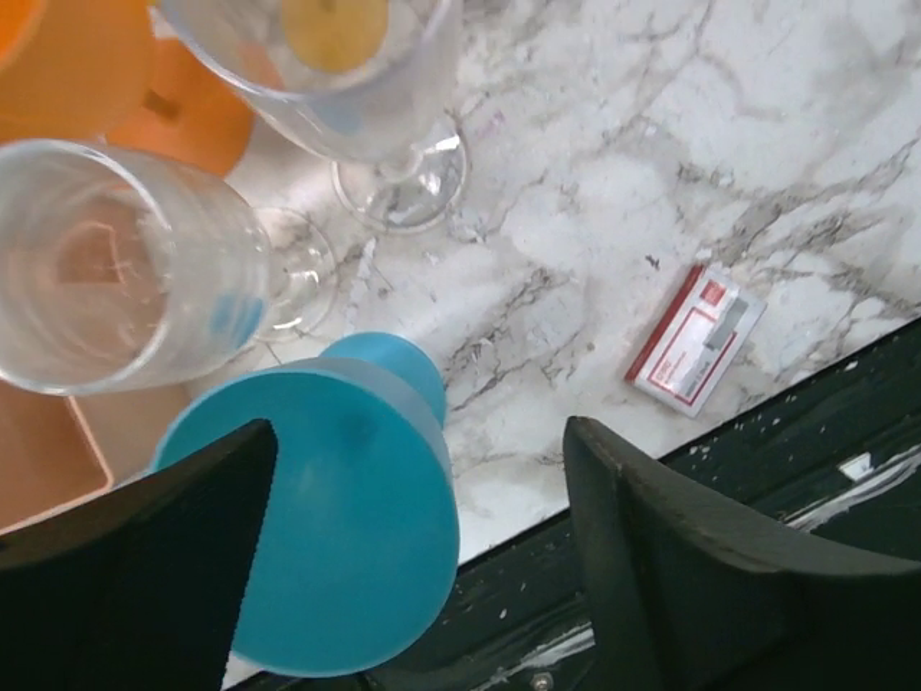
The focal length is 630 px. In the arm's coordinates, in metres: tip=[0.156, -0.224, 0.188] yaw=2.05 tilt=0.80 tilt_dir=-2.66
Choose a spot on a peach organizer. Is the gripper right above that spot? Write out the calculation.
Peach organizer: at (29, 452)
Going straight down, the gripper lands at: (421, 418)
Offset right in the picture ≈ -0.184 m
Offset up in the picture ≈ -0.036 m
Picture right, in the arm's axes = (cos(yaw), sin(yaw)) = (cos(2.05), sin(2.05)) = (-0.461, 0.887)
Picture up, in the arm's axes = (-sin(yaw), cos(yaw)) = (-0.887, -0.461)
Move = offset right × picture right + offset up × picture up = -0.184 × (-0.461, 0.887) + (-0.036) × (-0.887, -0.461) = (0.117, -0.147) m
Goal = tip + move = (0.156, -0.224) + (0.117, -0.147) = (0.273, -0.371) m
Length of the move = √(0.117² + (-0.147)²) = 0.188 m
Lined up (within 0.02 m)? 0.188 ≥ 0.02, so no
